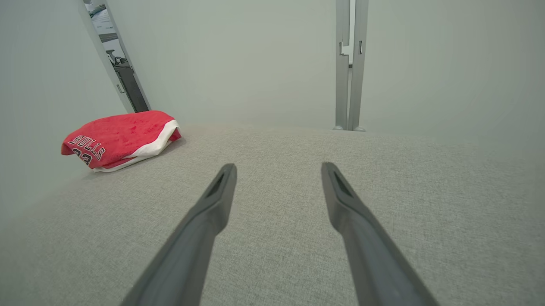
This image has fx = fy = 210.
Input: depth of the spot at pixel (265, 78)
Report lengths in m. Tell me briefly.
Output: Roughly 0.764 metres from the viewpoint.
Input: What's the distance from my viewpoint to the spot at pixel (503, 173)? Report lengths in m. Tell me briefly.
Output: 0.263 metres.
Input: Which of the spot at pixel (421, 22) and the spot at pixel (266, 275) is at the front, depth-wise? Tell me briefly.
Output: The spot at pixel (266, 275), I think.
Input: Say whether the spot at pixel (230, 32) sits closer to the lens than the spot at pixel (458, 62) does. True or false?
Output: False.
Input: How far does the camera sit from the spot at pixel (57, 104)? Report lengths in m. Tell me briefly.
Output: About 0.679 metres.
Input: In three-dimensional space, how far apart are the spot at pixel (503, 173) and the spot at pixel (265, 78)? Report lengths in m. Tell me briefly.
Output: 0.663 metres
